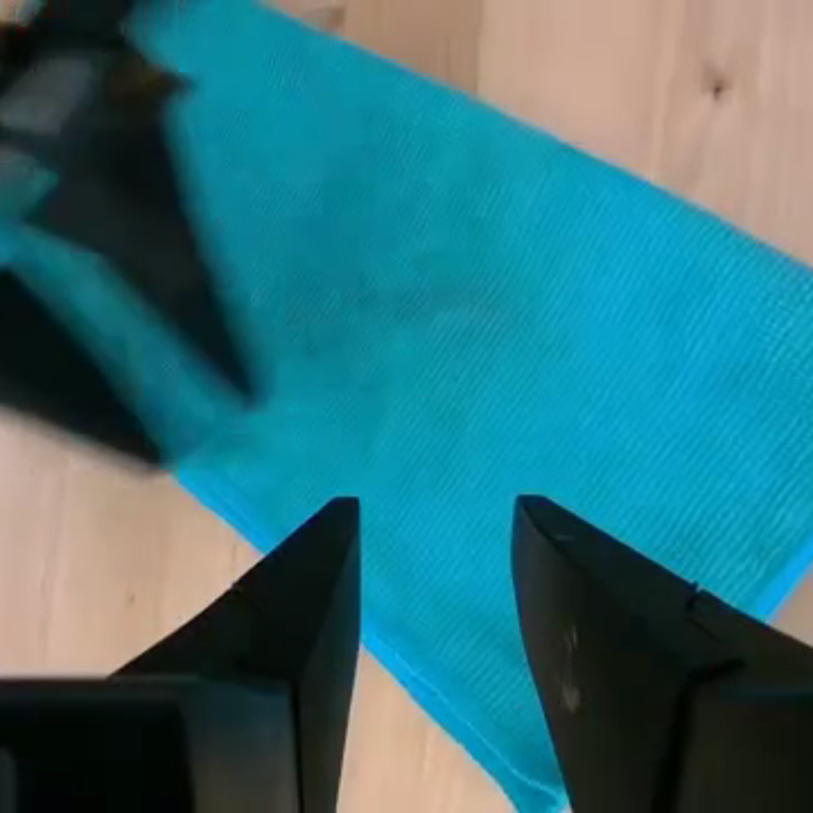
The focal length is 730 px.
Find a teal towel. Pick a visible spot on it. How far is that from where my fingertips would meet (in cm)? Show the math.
Where the fingertips would meet: pixel (433, 542), depth ≈ 11.0 cm
Teal towel: pixel (527, 335), depth ≈ 20.0 cm
Forward = object depth − fingertip depth = 20.0 − 11.0 = 9.0 cm
Right of the fingertips ≈ 3.4 cm
Down from the fingertips ≈ -4.1 cm
Total distance = √(forward² + right² + down²) = √(9.0² + 3.4² + (-4.1)²) = 10.5 cm
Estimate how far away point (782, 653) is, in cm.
6.2
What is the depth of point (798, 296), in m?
0.17
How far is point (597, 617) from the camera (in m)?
0.07
